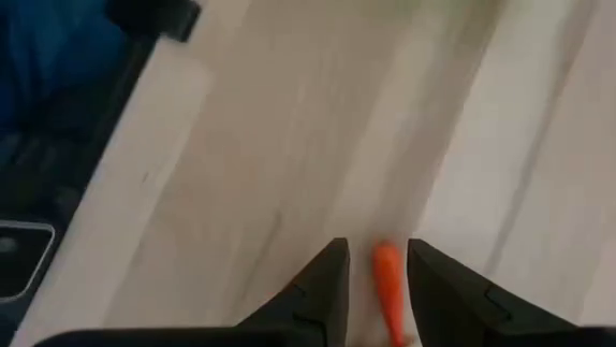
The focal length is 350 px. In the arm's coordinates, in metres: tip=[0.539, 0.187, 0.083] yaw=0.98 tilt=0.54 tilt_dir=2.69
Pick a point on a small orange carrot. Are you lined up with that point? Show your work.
Small orange carrot: pixel (389, 289)
Spot straight below the gripper: (376, 254)
Offset right in the picture ≈ 0.007 m
Offset up in the picture ≈ -0.017 m
Picture right, in the arm's axes = (cos(yaw), sin(yaw)) = (cos(0.98), sin(0.98)) = (0.557, 0.830)
Picture up, in the arm's axes = (-sin(yaw), cos(yaw)) = (-0.830, 0.557)
Move = offset right · picture right + offset up · picture up = 0.007 · (0.557, 0.830) + (-0.017) · (-0.830, 0.557) = (0.018, -0.004) m
New position = tip + move = (0.539, 0.187) + (0.018, -0.004) = (0.557, 0.183) m
Distance to move = √(0.018² + (-0.004)²) = 0.018 m
Lined up (within 0.02 m)? 0.018 < 0.02, so yes
